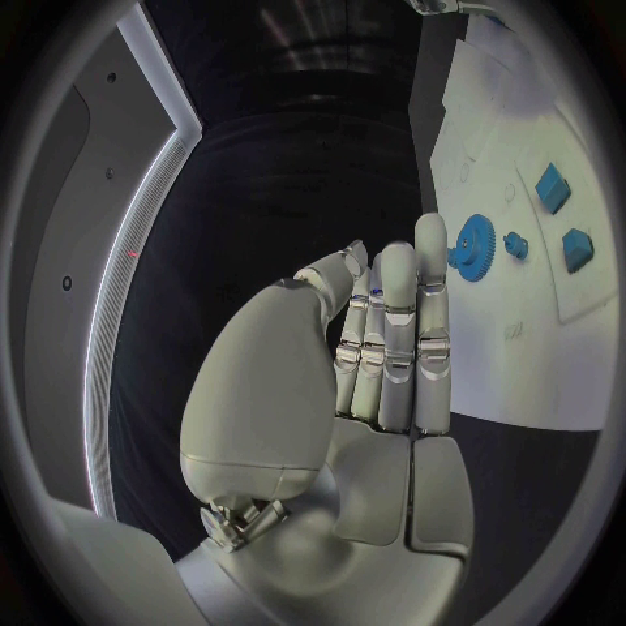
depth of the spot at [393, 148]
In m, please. 0.773m
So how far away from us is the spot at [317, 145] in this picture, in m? 0.843m
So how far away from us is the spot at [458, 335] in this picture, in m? 0.176m
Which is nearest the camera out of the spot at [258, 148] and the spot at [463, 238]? The spot at [463, 238]
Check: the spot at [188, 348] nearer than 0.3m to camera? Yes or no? No
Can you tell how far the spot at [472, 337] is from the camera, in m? 0.148m
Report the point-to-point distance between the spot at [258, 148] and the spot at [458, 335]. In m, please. 1.271m
